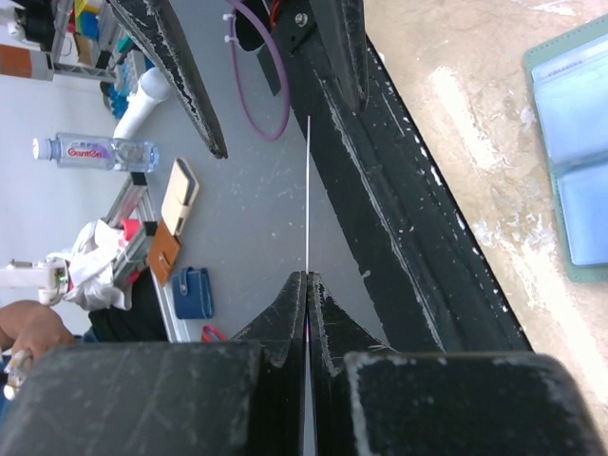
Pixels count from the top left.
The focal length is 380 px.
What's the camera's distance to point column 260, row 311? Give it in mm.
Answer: About 484mm from the camera.
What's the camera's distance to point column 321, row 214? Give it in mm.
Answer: About 398mm from the camera.
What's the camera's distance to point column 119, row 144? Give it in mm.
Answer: About 638mm from the camera.
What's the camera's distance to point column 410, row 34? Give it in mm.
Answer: About 318mm from the camera.
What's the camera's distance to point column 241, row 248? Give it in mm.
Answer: About 504mm from the camera.
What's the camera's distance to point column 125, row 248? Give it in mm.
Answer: About 751mm from the camera.
